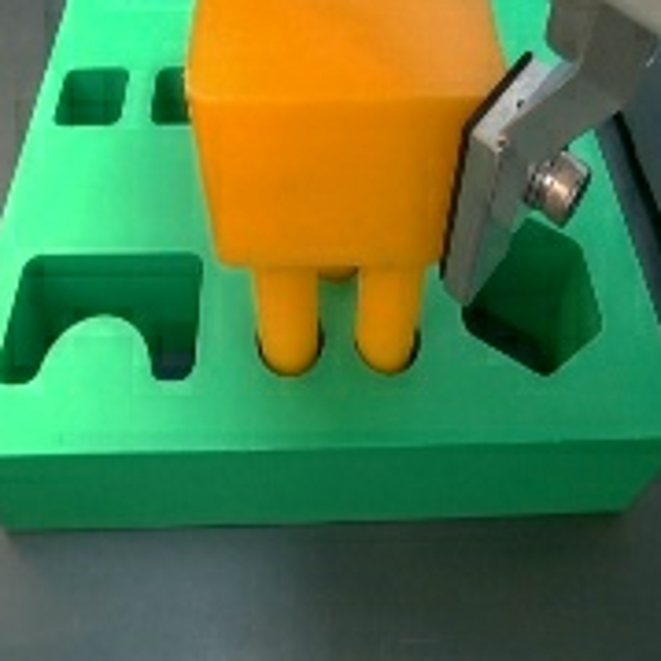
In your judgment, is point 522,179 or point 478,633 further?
point 478,633

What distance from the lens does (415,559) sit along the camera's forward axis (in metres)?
0.207

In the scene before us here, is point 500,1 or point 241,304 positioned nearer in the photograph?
point 241,304

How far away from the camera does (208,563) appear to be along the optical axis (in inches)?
8.05

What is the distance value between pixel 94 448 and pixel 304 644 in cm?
8.4

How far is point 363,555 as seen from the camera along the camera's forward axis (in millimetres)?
207

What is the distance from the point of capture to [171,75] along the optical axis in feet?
0.792

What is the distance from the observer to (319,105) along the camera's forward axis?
10.8 cm

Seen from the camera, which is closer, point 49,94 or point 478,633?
point 478,633

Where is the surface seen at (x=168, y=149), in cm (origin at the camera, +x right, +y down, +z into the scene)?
(-6.2, -5.2, 21.8)

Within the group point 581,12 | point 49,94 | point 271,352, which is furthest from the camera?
point 49,94

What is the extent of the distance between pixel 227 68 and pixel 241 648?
14.3 centimetres

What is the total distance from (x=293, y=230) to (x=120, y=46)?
0.157 metres

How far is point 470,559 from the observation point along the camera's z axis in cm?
20.8

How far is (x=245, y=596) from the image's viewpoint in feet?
0.658

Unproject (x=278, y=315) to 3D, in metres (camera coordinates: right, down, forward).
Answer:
(-0.015, -0.003, 0.165)

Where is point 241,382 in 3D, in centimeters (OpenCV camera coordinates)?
(-2.7, 1.2, 17.8)

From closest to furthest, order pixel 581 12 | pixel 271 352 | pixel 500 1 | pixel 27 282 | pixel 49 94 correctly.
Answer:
pixel 581 12
pixel 271 352
pixel 27 282
pixel 49 94
pixel 500 1

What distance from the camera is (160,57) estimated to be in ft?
0.791

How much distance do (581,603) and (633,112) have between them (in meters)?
0.192

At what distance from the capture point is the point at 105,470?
175 millimetres

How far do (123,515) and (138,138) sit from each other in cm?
10.5

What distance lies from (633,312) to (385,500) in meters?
0.096
